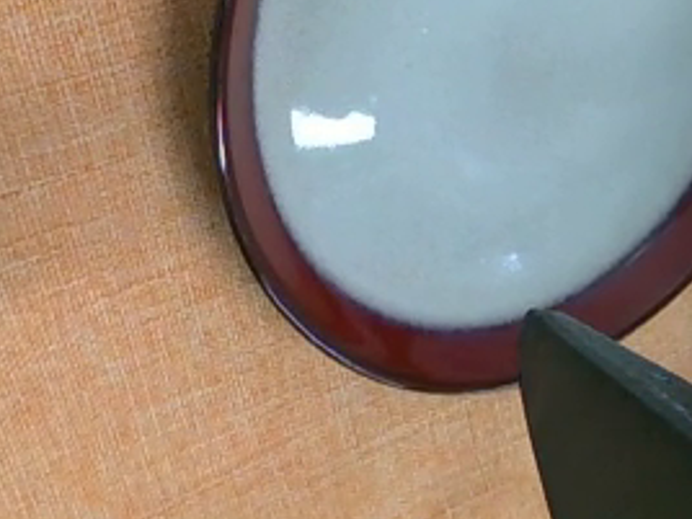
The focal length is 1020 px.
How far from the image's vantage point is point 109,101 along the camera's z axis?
233 millimetres

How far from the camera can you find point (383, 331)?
0.286m

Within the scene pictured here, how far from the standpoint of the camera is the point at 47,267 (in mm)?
241

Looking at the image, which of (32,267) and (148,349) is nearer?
(32,267)

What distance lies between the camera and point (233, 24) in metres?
0.222

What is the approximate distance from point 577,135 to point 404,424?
0.101m

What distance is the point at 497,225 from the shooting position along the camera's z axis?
298 millimetres

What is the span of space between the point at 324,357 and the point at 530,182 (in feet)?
0.256

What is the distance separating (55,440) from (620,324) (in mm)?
176

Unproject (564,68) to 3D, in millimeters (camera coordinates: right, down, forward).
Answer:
(60, -53, 288)

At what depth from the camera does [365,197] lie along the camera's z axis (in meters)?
0.271

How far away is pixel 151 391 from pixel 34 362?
0.035 metres

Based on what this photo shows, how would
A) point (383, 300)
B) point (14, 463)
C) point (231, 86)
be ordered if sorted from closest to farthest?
1. point (231, 86)
2. point (14, 463)
3. point (383, 300)

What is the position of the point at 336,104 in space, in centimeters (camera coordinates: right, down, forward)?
(-0.3, -3.9, 25.6)

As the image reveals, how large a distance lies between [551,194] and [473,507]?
109 mm

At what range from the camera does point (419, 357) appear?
29.3 centimetres

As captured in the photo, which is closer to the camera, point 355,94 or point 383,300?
point 355,94

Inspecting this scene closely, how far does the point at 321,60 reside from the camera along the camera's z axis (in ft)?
0.816

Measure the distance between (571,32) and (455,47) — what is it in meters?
0.038

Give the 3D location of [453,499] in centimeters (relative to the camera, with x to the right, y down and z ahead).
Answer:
(3.4, 7.7, 33.7)

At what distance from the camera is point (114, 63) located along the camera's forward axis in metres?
0.230

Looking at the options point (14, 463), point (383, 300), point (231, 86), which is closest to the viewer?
point (231, 86)
